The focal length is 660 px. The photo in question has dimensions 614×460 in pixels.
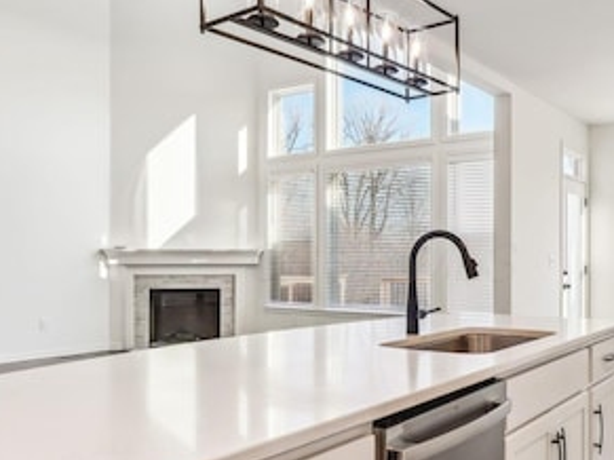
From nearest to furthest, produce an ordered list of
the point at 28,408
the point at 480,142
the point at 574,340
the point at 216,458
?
the point at 216,458 < the point at 28,408 < the point at 574,340 < the point at 480,142

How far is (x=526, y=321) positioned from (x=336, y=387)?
1537 millimetres

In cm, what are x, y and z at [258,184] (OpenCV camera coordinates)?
(-59, -57, 866)

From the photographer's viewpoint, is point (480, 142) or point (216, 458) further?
point (480, 142)

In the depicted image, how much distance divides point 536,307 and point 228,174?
14.3 feet

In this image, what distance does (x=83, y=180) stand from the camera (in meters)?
7.83

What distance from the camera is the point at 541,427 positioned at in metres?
1.91

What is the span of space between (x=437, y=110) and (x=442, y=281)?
1.83 metres

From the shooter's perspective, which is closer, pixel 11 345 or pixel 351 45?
pixel 351 45

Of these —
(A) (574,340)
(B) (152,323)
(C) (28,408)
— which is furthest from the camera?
(B) (152,323)

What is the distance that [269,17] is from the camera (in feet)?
6.29

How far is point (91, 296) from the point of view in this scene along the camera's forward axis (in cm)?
782

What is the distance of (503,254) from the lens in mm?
5291

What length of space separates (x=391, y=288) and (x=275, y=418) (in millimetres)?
6297

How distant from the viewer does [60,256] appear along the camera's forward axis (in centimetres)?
759

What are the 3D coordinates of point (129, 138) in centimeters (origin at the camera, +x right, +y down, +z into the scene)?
(-205, -107, 815)

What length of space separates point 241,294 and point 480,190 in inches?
130

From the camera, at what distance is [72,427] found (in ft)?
3.66

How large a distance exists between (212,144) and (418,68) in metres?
6.15

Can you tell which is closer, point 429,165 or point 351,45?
point 351,45

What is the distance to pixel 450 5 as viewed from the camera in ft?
12.9

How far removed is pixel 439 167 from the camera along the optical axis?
22.8ft

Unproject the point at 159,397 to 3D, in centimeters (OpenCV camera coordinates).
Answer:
(-29, 33, 133)
